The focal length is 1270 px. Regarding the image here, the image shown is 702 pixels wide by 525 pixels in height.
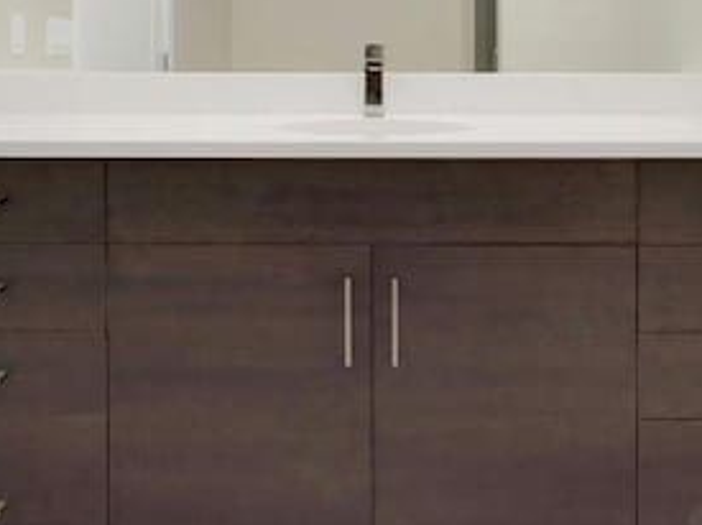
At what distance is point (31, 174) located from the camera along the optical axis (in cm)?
198

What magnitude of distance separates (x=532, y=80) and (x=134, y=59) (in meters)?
0.83

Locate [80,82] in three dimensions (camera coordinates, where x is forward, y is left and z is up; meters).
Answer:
(2.61, 0.56, 0.37)

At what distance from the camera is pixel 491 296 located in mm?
1992

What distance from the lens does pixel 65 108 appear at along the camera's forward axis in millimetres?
2606

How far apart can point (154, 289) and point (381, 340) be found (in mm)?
364

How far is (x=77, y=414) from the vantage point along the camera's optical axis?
6.61 feet

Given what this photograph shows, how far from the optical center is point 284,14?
8.54 ft

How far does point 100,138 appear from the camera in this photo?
6.42ft

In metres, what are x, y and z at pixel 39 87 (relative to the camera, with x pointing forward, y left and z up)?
(2.60, 0.64, 0.36)

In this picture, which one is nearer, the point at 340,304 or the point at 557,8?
the point at 340,304

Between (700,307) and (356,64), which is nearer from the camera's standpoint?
(700,307)

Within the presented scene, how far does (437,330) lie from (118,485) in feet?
1.82

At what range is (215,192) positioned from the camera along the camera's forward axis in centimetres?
198

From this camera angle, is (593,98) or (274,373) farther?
(593,98)

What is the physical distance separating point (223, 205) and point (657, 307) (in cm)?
69

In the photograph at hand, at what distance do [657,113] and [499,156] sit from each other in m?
0.81

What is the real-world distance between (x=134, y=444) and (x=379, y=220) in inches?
20.5

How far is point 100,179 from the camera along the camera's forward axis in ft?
6.48

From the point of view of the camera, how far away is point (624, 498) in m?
2.01

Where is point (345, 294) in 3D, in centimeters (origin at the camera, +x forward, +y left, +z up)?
(199, 1, -5)
